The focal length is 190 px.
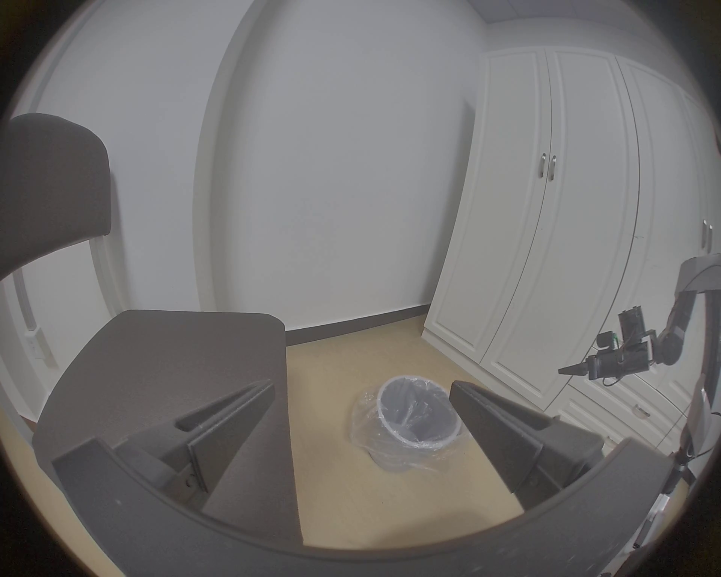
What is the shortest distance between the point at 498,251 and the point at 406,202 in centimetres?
51.9

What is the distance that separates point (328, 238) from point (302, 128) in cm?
44.6

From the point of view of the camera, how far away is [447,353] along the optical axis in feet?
3.41

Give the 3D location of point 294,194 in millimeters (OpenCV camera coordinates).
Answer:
(-248, -354, 651)

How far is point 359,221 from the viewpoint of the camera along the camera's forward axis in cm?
85.2

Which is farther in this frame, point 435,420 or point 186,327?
point 435,420

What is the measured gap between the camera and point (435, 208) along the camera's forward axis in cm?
109.9

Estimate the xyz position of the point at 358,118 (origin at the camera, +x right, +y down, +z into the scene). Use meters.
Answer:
(-0.013, -0.703, 0.633)

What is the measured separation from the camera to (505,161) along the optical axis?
25.78 inches

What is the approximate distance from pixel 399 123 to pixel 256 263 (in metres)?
0.90

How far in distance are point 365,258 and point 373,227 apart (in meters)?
0.16

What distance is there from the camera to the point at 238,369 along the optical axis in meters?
0.22

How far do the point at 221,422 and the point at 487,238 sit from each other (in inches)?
40.29

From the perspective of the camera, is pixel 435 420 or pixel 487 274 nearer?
pixel 435 420

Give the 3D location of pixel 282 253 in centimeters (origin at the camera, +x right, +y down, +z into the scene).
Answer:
(-31.0, -14.0, 72.1)

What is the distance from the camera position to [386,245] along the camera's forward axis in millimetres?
1003

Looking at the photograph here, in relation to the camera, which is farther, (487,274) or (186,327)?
(487,274)

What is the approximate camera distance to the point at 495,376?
78.6 cm

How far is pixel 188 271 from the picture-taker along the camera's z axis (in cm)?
33.6

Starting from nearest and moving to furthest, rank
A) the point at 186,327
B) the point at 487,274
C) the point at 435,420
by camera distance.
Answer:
the point at 186,327 → the point at 435,420 → the point at 487,274

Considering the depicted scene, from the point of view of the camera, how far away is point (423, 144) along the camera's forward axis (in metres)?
0.86

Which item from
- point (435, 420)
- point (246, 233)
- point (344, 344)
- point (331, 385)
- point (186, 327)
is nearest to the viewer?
point (186, 327)

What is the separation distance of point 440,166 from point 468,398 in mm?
1280
